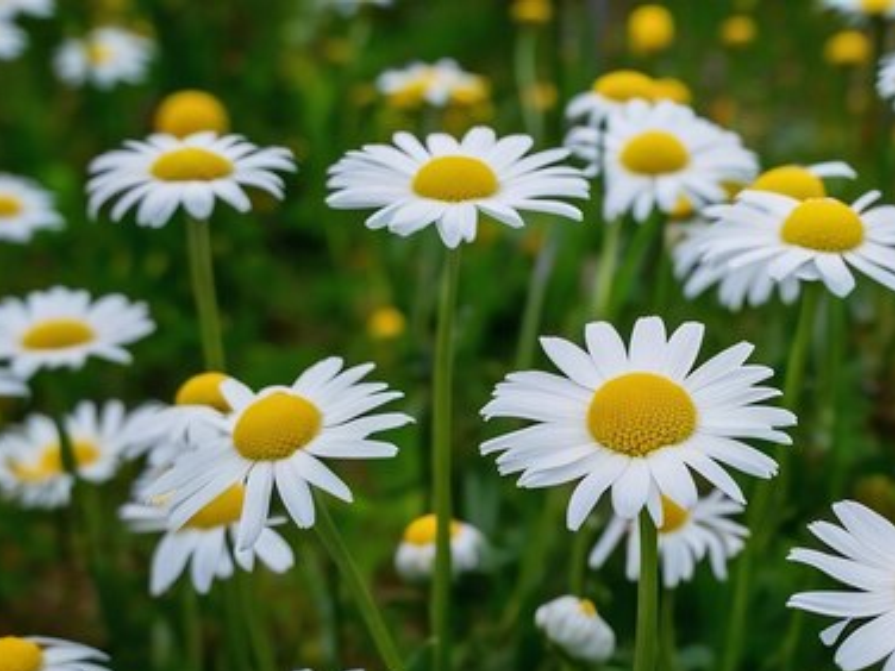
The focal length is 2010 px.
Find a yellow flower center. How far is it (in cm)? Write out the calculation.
Position in the image: (641, 415)
Edge pixels: (589, 417), (693, 410)
Size in the image = √((693 − 589)² + (417 − 410)²) = 104 px
Physical size ≈ 1.4 cm
Depth = focal length × physical size / size in the image = 2010 × 1.4 / 104 = 27.1 cm
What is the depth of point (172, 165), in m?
0.35
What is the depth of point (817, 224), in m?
0.32
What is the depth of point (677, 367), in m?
0.29
